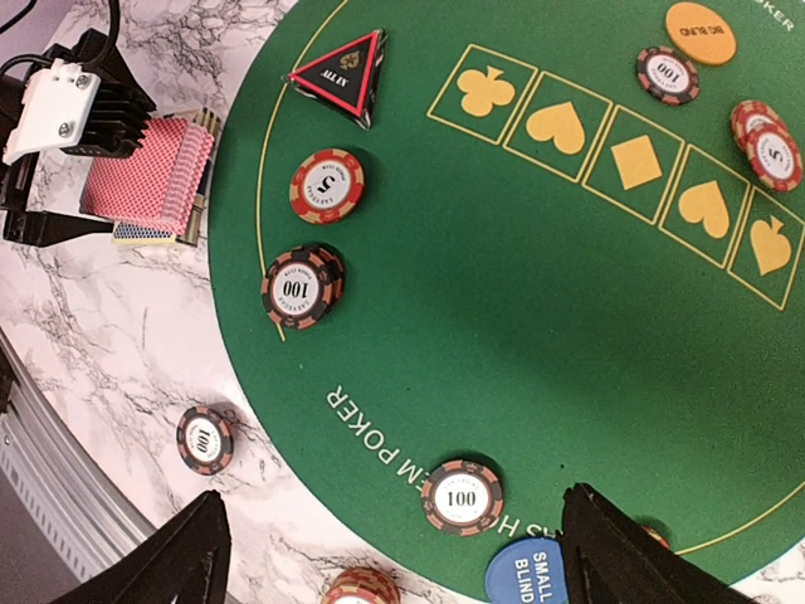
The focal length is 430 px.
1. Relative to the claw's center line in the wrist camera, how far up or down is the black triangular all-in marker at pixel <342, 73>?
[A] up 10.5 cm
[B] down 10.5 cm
A
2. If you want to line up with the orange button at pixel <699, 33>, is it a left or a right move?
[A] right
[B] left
A
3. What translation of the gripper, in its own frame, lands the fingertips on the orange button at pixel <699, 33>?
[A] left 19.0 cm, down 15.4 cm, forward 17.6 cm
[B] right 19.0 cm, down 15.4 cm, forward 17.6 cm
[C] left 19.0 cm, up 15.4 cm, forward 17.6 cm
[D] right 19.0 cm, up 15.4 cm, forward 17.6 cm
D
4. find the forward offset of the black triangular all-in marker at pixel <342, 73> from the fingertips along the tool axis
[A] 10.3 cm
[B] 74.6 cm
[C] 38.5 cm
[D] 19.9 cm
D
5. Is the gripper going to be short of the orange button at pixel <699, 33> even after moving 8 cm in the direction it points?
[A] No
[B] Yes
B
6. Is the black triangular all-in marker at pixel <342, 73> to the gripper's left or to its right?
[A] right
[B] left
B
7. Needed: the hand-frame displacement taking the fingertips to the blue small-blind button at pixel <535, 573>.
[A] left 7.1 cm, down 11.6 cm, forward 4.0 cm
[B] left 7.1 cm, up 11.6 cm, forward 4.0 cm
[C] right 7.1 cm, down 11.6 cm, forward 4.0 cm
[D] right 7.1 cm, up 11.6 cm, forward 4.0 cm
C
